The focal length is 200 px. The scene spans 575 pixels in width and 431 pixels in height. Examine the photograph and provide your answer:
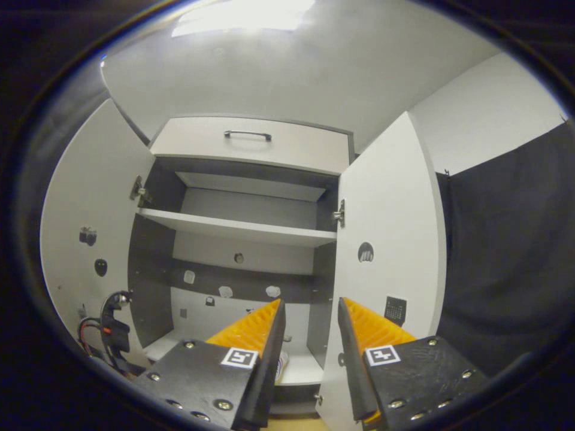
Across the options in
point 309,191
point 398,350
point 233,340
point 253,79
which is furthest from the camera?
point 253,79

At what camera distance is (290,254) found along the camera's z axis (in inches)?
25.04

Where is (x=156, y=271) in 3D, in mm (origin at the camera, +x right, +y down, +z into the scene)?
(-398, 183, 462)

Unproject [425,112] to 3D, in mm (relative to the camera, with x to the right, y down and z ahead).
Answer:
(1249, -1124, 1226)

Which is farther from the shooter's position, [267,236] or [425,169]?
[267,236]

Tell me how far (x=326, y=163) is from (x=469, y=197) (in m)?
0.986

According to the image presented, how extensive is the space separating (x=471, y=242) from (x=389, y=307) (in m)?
0.977

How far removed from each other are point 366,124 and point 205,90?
5.715 feet

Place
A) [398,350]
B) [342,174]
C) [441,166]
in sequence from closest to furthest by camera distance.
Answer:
[398,350]
[342,174]
[441,166]

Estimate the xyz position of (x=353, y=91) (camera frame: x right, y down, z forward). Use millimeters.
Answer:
(573, -1325, 1386)

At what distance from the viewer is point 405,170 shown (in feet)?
0.622

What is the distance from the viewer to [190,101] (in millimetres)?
1456

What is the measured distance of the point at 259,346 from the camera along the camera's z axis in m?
0.077

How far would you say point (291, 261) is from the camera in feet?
2.062

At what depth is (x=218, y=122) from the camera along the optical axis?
1.381ft

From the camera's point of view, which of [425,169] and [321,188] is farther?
[321,188]

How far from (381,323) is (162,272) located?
2.057 feet

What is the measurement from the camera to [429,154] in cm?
16.3

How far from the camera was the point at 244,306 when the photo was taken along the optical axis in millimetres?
565

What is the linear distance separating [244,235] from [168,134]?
0.373 metres

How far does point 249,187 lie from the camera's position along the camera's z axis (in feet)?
1.884

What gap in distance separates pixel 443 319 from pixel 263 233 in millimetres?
1094

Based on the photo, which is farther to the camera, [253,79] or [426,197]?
[253,79]
